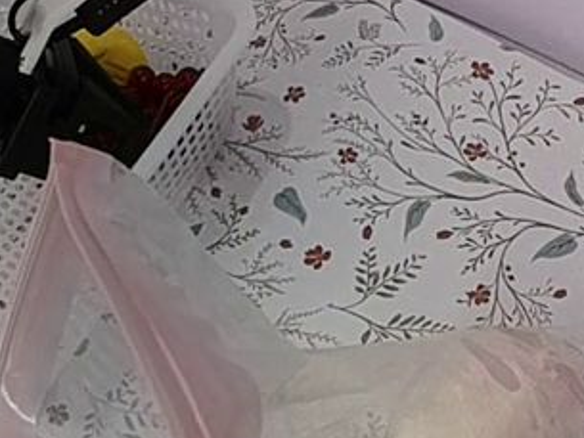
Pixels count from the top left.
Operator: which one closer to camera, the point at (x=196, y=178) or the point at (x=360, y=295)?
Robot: The point at (x=360, y=295).
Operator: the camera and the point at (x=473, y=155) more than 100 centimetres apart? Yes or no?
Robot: No.
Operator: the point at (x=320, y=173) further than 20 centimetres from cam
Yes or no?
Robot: Yes.
